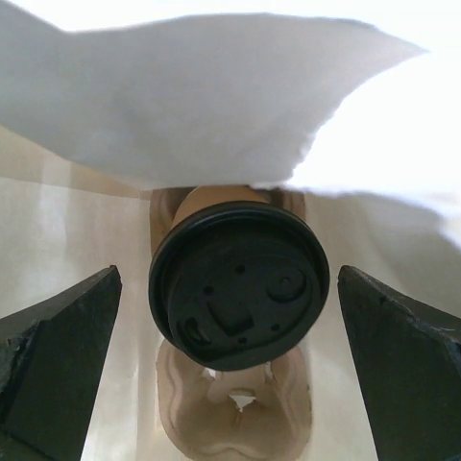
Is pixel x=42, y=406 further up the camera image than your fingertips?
no
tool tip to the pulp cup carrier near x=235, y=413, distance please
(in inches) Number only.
7.2
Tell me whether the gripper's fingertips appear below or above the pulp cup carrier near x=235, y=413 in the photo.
above
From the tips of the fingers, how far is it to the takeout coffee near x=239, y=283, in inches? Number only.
1.1
